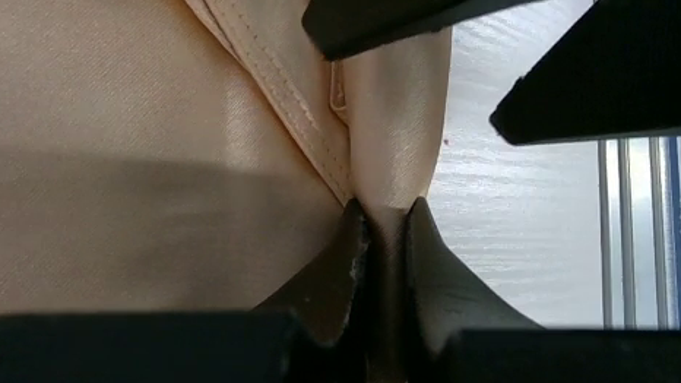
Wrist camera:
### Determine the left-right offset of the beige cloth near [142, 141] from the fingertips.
Left 5.1 cm

